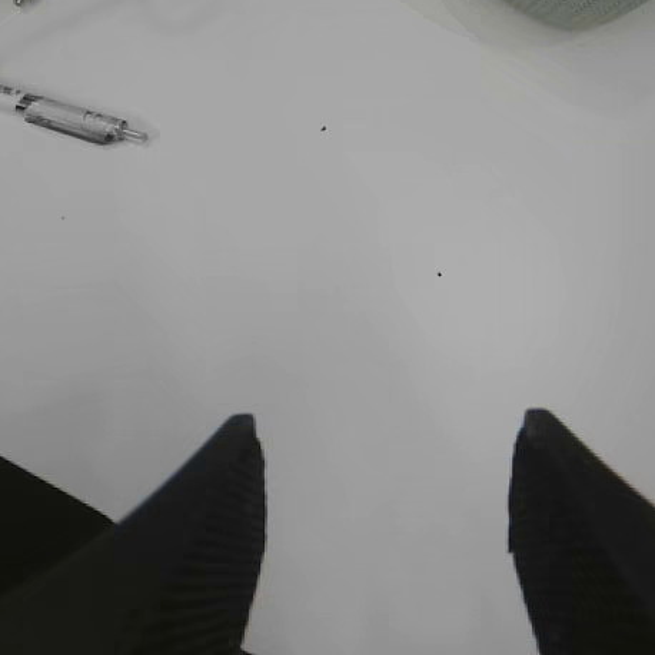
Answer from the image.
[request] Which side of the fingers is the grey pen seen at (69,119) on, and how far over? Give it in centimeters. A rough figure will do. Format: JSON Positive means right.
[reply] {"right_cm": -16}
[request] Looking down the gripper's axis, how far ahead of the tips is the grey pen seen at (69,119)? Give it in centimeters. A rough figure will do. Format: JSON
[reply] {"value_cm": 28}
